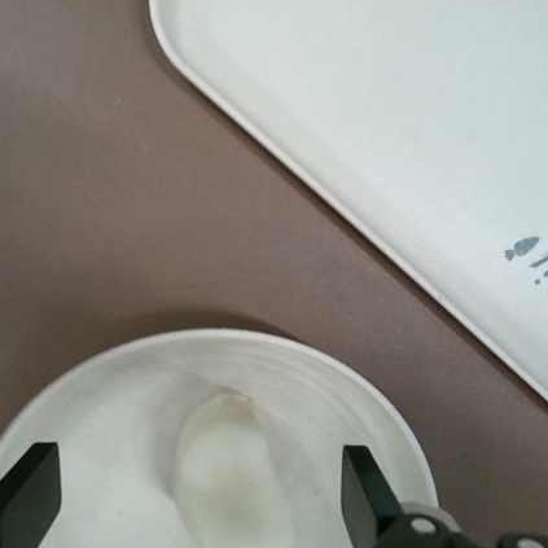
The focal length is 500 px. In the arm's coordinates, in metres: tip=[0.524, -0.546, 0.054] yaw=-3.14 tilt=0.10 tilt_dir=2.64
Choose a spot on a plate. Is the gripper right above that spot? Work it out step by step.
Plate: pixel (114, 413)
Where the gripper would land: (198, 441)
Gap right in the image ≈ -0.034 m
Gap up in the image ≈ 0.003 m
Image right, in the arm's axes = (cos(yaw), sin(yaw)) = (cos(-3.14), sin(-3.14)) = (-1.000, -0.002)
Image up, in the arm's axes = (-sin(yaw), cos(yaw)) = (0.002, -1.000)
Move = gap right · image right + gap up · image up = -0.034 · (-1.000, -0.002) + 0.003 · (0.002, -1.000) = (0.034, -0.003) m
Goal = tip + move = (0.524, -0.546) + (0.034, -0.003) = (0.558, -0.549) m
Distance to move = √(0.034² + (-0.003)²) = 0.034 m
Lined up (within 0.02 m)? 0.034 ≥ 0.02, so no
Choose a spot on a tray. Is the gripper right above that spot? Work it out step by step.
Tray: pixel (459, 109)
Where the gripper would land: (198, 441)
Gap right in the image ≈ 0.113 m
Gap up in the image ≈ 0.127 m
Image right, in the arm's axes = (cos(yaw), sin(yaw)) = (cos(-3.14), sin(-3.14)) = (-1.000, -0.002)
Image up, in the arm's axes = (-sin(yaw), cos(yaw)) = (0.002, -1.000)
Move = gap right · image right + gap up · image up = 0.113 · (-1.000, -0.002) + 0.127 · (0.002, -1.000) = (-0.113, -0.127) m
Goal = tip + move = (0.524, -0.546) + (-0.113, -0.127) = (0.411, -0.673) m
Distance to move = √((-0.113)² + (-0.127)²) = 0.170 m
Lined up (within 0.02 m)? 0.170 ≥ 0.02, so no
